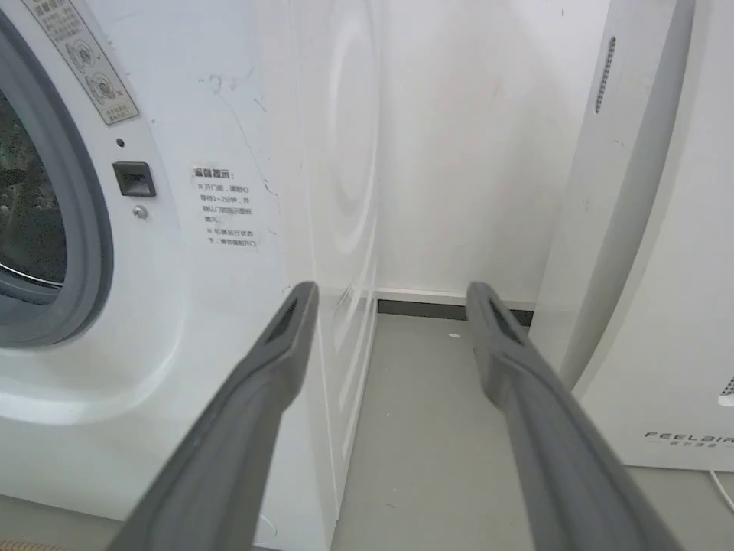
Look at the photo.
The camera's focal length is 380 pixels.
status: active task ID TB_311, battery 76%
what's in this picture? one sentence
Two gray gripper fingers point at a gap on a gray floor between a white front-loading washing machine on the left and a white appliance on the right, with a white wall behind.

Give me the direct distance from the spot at (131, 217) to the spot at (540, 102). [centimetres] No need to be exact.
62 centimetres

Estimate how far the wall seen at (456, 153) lies from the spot at (235, 290) in the physical scene. [centimetres] No need to be exact.
55 centimetres

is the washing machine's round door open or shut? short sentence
The round door looks shut.

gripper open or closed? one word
Open

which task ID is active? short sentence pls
The active task ID is TB_311.

Would you say the spot at (131, 217) lies more than 14 centimetres from where the camera is? Return a boolean.
true

Estimate the camera's range to the wall seen at (456, 153). [centimetres] No need to be exact.
68 centimetres

